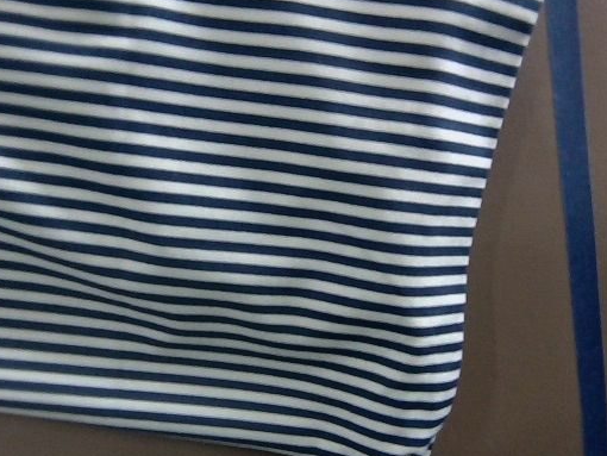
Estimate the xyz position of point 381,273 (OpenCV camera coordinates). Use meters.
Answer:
(0.026, 0.015, 0.184)

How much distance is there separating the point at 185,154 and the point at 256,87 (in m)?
0.031

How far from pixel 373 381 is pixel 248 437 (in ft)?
0.158

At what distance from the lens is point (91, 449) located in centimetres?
19.3

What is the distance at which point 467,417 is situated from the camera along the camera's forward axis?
19.9 centimetres

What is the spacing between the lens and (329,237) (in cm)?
18.3

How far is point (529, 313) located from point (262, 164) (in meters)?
0.107

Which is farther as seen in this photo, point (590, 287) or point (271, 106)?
point (590, 287)

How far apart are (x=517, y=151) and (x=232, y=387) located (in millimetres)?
126

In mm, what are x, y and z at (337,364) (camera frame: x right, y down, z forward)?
(12, 48, 193)

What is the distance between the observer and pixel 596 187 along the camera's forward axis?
0.188m

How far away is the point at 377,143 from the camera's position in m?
0.177

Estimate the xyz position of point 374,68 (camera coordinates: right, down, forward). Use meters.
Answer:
(0.022, -0.050, 0.173)

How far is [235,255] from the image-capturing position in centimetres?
17.9

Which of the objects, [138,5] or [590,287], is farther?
[590,287]

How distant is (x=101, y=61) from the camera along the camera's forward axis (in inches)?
6.59

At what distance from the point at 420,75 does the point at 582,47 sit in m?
0.056

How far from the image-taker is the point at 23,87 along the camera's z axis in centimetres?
16.8

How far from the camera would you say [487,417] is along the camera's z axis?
19.9cm

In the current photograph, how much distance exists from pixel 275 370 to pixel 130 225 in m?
0.071
